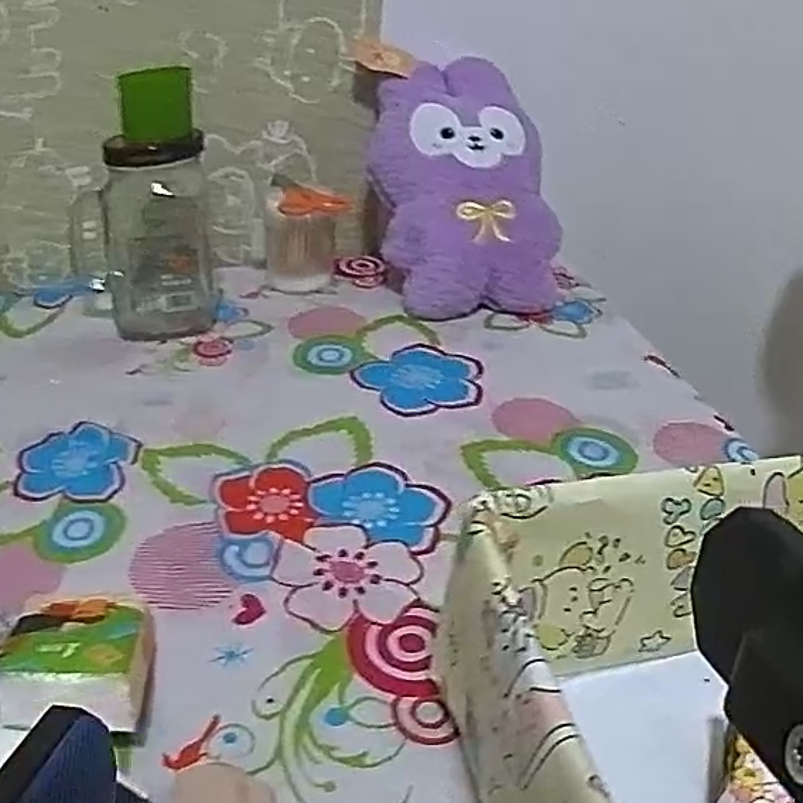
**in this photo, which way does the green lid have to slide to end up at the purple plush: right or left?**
right

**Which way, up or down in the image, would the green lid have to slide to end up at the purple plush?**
down

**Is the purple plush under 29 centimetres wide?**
yes

